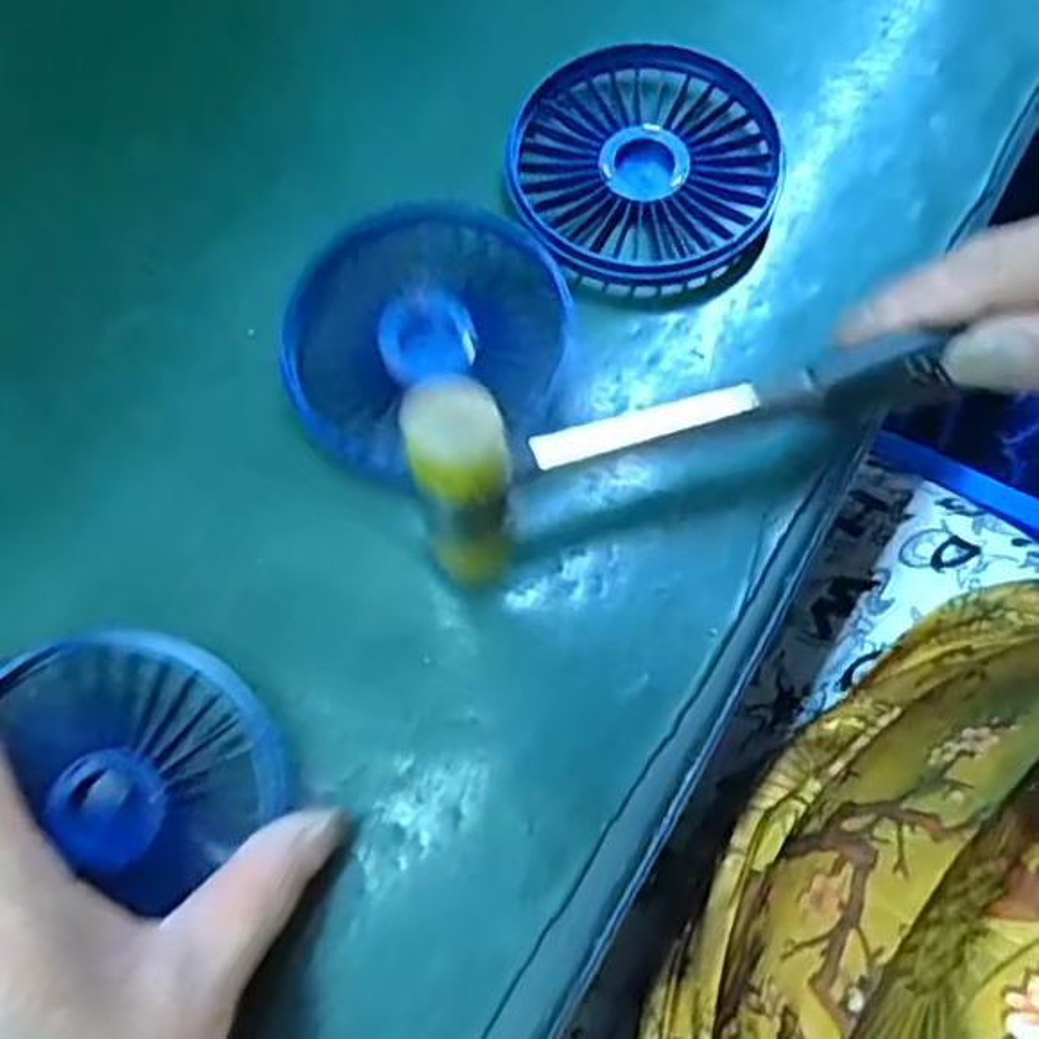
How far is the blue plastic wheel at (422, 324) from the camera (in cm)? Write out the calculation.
Edge pixels: (281, 345), (568, 345)
Actual size: about 8.8 cm
Apparent size = 568 - 281 = 287 px
Focal length: about 1010 px
Distance = focal length * actual size / apparent size = 1010 * 8.8 / 287 = 31.0 cm
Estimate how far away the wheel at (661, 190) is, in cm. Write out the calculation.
Edge pixels: (504, 172), (782, 172)
Actual size: about 9.0 cm
Apparent size = 782 - 504 = 278 px
Distance = focal length * actual size / apparent size = 1010 * 9.0 / 278 = 32.7 cm
